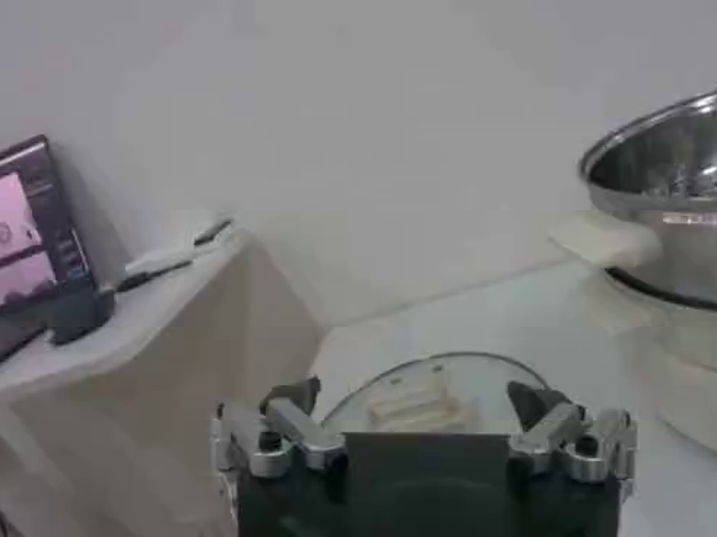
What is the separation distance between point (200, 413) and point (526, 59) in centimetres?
85.1

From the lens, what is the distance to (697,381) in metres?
0.32

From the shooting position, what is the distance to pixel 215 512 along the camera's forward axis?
3.529ft

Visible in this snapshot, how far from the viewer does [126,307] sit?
64.1cm

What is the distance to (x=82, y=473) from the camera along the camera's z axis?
41.96 inches

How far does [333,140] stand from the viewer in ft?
2.36

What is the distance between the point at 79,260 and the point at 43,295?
9.5 centimetres

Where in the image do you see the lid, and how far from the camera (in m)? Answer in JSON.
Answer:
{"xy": [431, 396], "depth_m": 0.509}

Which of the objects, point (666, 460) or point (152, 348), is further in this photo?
point (152, 348)

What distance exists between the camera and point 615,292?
35.7 centimetres

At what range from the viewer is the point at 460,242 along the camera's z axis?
73.9 centimetres

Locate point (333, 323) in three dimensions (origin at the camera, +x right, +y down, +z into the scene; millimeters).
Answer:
(-41, 95, 838)

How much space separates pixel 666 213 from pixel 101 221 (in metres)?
0.84

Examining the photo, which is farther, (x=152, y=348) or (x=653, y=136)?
(x=152, y=348)

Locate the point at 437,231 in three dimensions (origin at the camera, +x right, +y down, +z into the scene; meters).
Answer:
(0.123, -0.057, 0.739)

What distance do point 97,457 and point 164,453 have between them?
0.505ft

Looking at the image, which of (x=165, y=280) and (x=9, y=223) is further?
(x=9, y=223)

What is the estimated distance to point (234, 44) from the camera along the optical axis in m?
0.70
